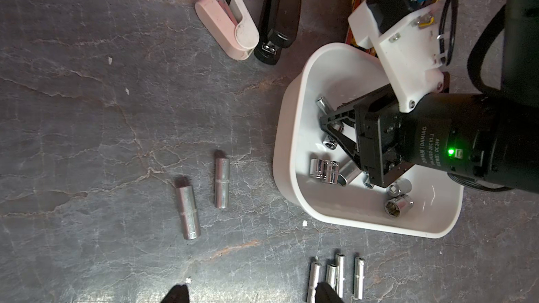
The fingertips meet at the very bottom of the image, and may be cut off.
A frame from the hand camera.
State the lateral offset of the white storage box at <341, 73> with respect to the gripper tips. Report lengths in centimeters.
=> About 10.1 cm to the right, I think.
What's the left-right, up-down, front-back correction to get the jaws on the black stapler at <281, 6>? Report lengths in centimeters.
=> Travel 3.1 cm to the right, 11.6 cm up and 21.0 cm forward.
How far from the camera would you say the white storage box at <341, 73> is? Report lengths in centimeters.
=> Roughly 25.7 cm.
To aim straight at the white storage box at <341, 73>, how far up or down in the gripper's frame should the gripper travel? Report lengths in centimeters.
=> Just 5.6 cm up.
